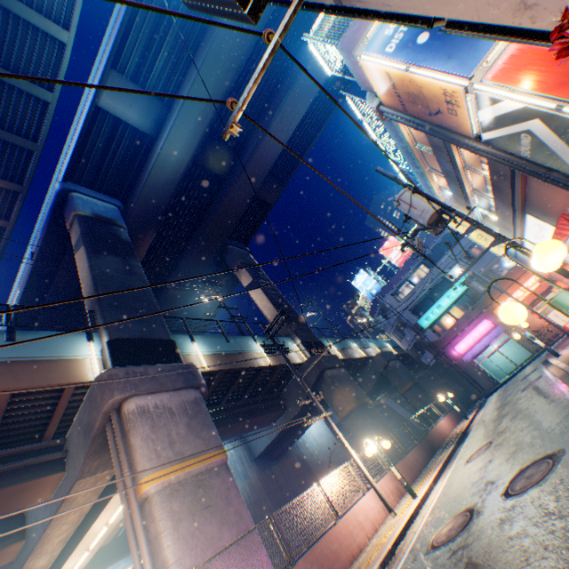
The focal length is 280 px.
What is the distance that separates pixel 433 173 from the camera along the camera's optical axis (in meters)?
17.4

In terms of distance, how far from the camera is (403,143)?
51.6ft

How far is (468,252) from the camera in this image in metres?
32.7

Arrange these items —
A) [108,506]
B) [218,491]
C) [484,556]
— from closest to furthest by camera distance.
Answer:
[484,556]
[218,491]
[108,506]

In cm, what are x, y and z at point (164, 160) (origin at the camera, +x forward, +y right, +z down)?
(2131, -896, -929)

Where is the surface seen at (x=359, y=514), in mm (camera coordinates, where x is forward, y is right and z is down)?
(10281, 2715, 8305)

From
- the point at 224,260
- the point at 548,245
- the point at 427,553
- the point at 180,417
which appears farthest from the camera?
the point at 224,260

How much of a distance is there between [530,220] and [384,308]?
23787 mm

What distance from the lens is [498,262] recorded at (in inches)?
1214

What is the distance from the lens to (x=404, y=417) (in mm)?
58750

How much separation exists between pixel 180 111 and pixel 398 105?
15.3 metres

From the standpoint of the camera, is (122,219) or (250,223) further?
(250,223)

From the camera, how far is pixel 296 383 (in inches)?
848

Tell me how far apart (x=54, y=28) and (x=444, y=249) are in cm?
3750

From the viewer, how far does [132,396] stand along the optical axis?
413 inches

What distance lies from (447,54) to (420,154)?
860cm

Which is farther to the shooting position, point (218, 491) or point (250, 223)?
point (250, 223)

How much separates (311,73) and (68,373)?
85.7 ft

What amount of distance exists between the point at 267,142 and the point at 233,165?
366 centimetres

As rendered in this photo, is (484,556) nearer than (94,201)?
Yes

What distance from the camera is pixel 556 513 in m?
3.94

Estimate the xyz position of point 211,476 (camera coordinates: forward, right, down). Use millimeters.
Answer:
(9922, -2558, 6682)

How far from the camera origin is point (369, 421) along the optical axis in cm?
1895
